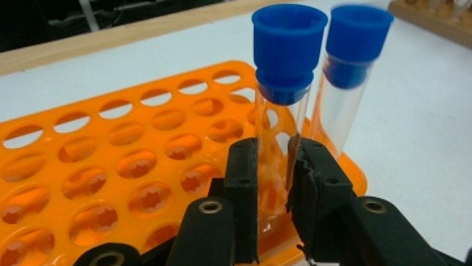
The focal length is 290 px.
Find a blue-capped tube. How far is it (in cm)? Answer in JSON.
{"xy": [361, 21], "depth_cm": 7.3}
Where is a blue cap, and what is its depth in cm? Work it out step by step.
Location: (289, 24)
Endpoints: (254, 54), (319, 54)
Size in pixels = 319 - 254 = 65 px
True size ≈ 1.3 cm
Distance = focal length · true size / size in pixels = 290 · 1.3 / 65 = 5.8 cm
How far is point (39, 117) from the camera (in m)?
0.15
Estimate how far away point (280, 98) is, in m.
0.06
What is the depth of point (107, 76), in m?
0.26
